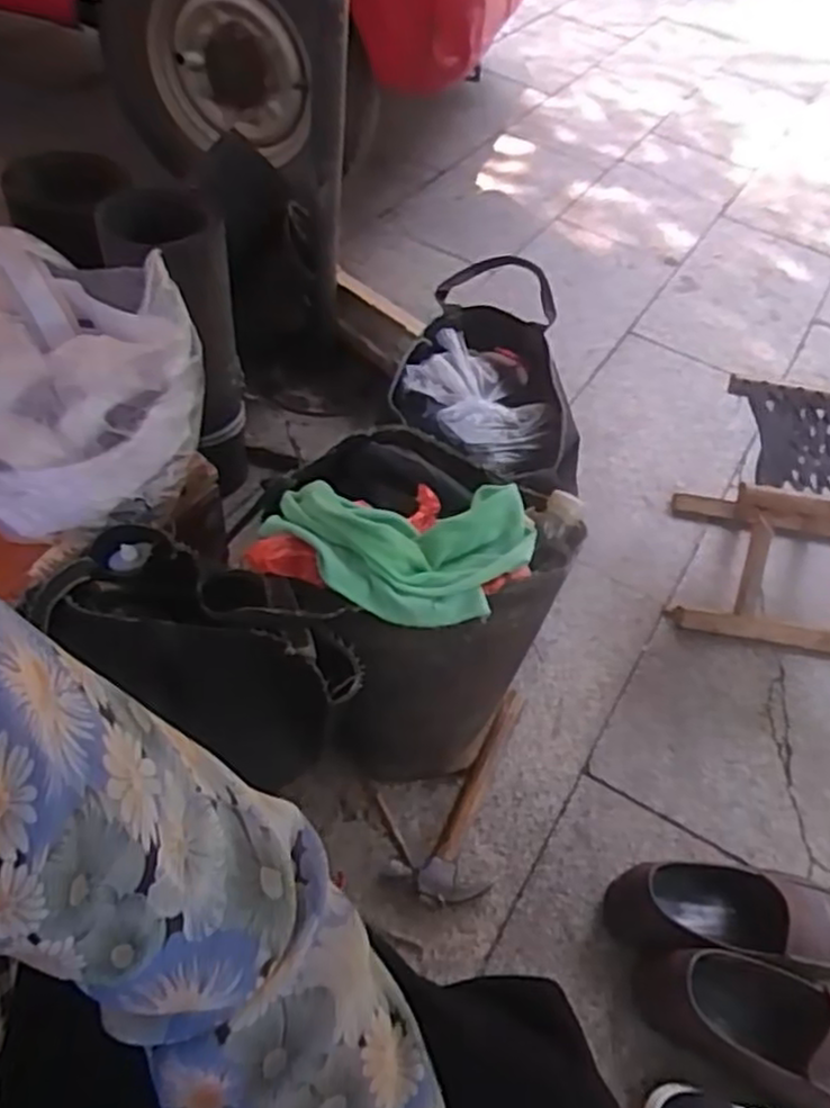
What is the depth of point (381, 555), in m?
0.719
